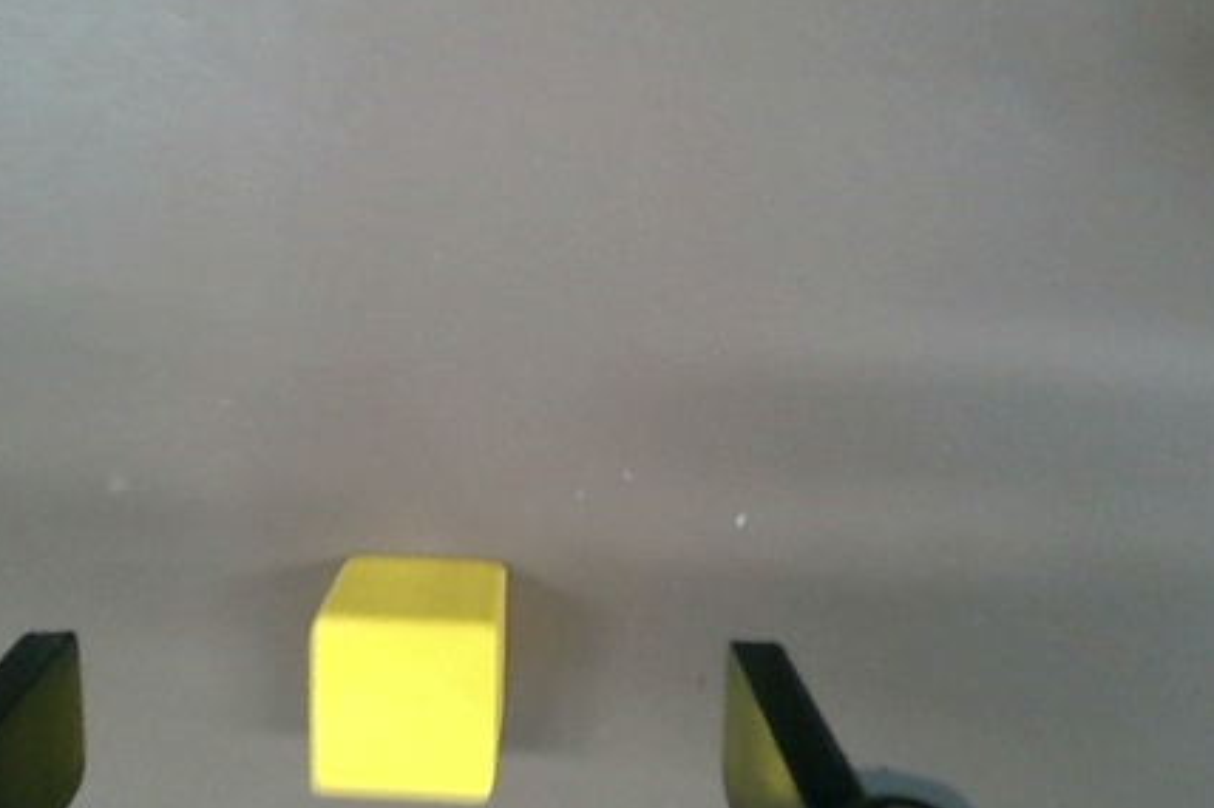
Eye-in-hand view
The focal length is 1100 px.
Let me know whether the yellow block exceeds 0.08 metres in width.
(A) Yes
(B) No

B

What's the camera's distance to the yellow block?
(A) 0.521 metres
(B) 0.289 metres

B

